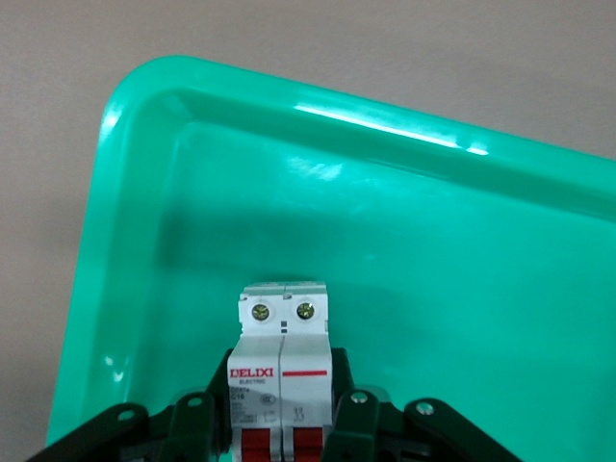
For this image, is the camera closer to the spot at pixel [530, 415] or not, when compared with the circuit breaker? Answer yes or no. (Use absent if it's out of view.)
no
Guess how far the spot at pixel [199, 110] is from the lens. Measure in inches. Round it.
7
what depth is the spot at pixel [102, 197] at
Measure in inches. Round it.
7
